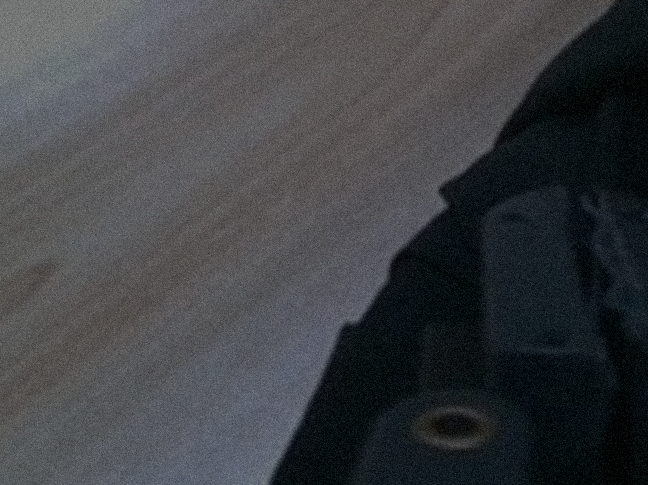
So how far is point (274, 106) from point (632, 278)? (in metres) About 0.113 m.
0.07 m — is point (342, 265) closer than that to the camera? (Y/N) N.
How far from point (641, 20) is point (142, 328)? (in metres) About 0.094 m.
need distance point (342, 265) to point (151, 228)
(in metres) About 0.034 m.
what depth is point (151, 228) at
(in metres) About 0.179 m.
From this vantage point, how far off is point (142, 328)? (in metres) About 0.170 m.
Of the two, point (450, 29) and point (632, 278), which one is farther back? Point (450, 29).
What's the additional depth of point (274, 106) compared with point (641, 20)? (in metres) About 0.049 m.
